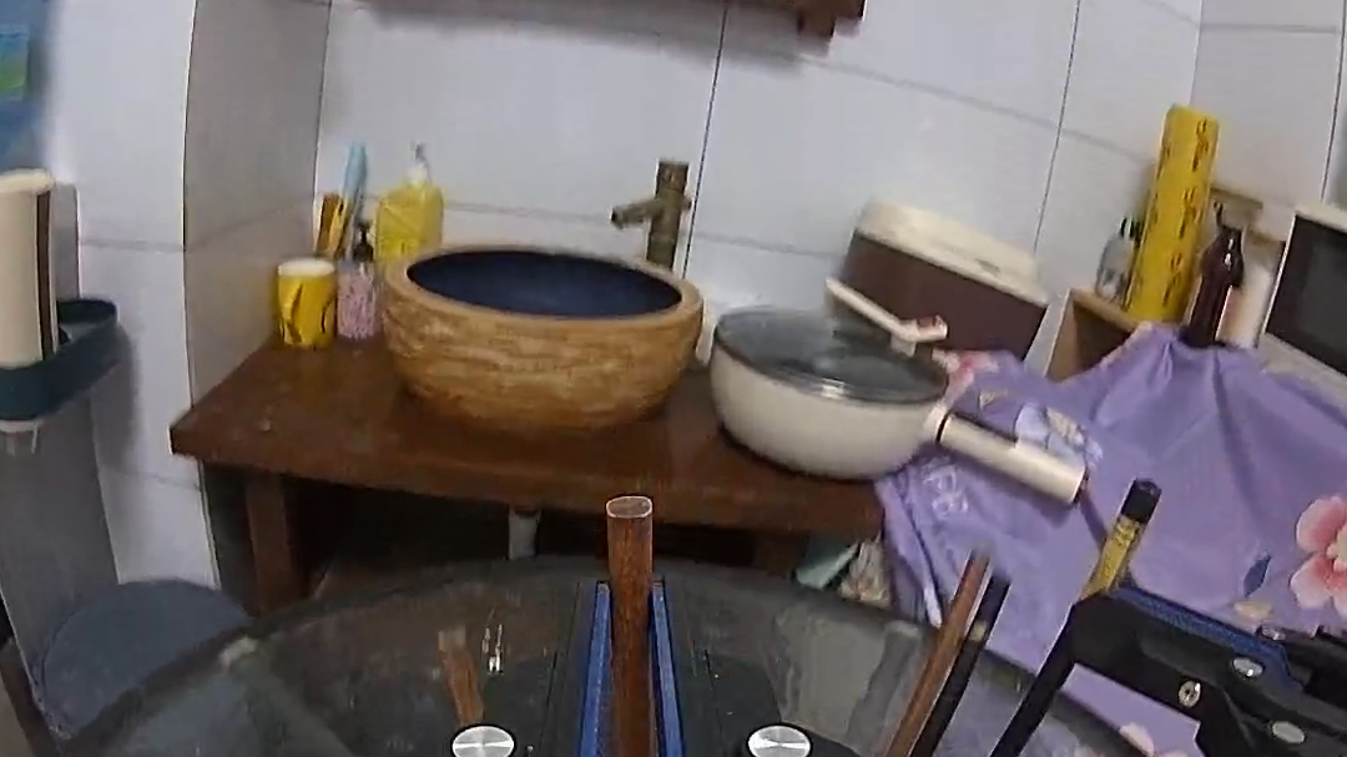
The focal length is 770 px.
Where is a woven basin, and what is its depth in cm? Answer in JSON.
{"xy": [543, 343], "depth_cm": 75.2}
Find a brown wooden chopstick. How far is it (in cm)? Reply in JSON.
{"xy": [630, 549], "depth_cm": 11.9}
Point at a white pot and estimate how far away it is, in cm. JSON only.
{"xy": [823, 399], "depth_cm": 76.6}
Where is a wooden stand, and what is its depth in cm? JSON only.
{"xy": [337, 437], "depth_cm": 78.3}
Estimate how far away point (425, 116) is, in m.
1.066
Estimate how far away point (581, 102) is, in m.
1.072
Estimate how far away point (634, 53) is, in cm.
104.7
